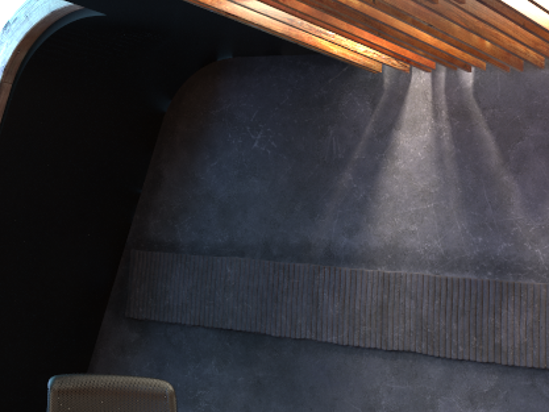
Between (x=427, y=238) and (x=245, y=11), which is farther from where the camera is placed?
(x=427, y=238)

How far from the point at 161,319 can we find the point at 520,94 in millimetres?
2816

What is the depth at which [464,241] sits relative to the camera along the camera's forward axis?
6.98 metres

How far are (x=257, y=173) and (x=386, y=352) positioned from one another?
1388mm

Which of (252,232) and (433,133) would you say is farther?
(252,232)

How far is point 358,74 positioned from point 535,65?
1226mm

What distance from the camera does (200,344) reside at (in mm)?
7823

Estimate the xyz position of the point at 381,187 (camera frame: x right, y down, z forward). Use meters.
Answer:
(0.65, -0.12, 7.26)

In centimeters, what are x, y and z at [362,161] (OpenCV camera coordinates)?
(54, -28, 733)

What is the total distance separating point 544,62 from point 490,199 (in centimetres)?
85

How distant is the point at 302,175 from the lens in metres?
7.53

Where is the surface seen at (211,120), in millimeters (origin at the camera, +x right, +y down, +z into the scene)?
(-426, -573, 7906)

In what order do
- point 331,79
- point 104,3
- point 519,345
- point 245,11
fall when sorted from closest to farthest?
point 245,11 < point 104,3 < point 519,345 < point 331,79

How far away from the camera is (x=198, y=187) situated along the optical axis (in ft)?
26.0

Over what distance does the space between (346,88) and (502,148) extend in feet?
3.51

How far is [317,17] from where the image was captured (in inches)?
223

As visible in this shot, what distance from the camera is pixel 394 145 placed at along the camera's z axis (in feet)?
23.7

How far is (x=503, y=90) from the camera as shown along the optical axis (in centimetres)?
690

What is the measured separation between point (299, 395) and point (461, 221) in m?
1.48

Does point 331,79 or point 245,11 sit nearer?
point 245,11

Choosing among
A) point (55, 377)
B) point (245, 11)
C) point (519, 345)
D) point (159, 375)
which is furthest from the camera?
point (159, 375)

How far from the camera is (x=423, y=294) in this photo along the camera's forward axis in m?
7.06

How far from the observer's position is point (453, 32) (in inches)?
231
